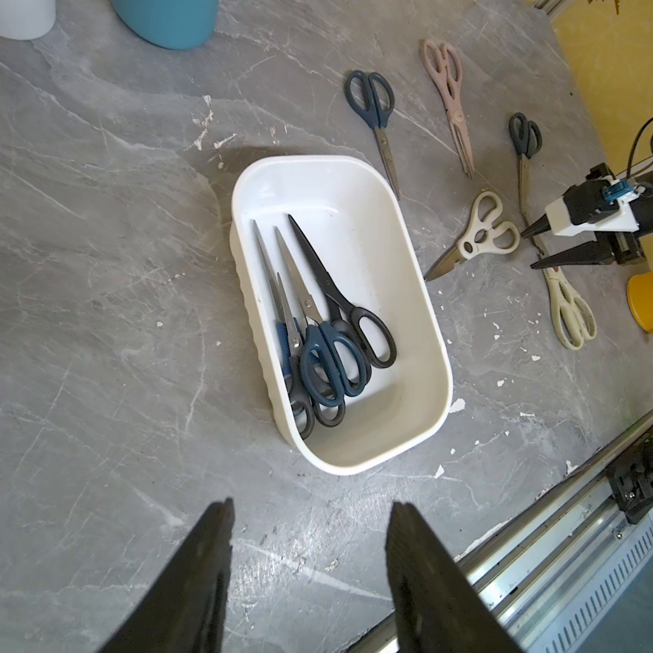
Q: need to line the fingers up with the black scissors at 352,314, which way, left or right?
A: right
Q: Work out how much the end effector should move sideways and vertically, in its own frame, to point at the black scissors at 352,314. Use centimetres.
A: right 5, down 7
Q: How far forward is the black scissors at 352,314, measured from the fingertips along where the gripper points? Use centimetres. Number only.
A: 26
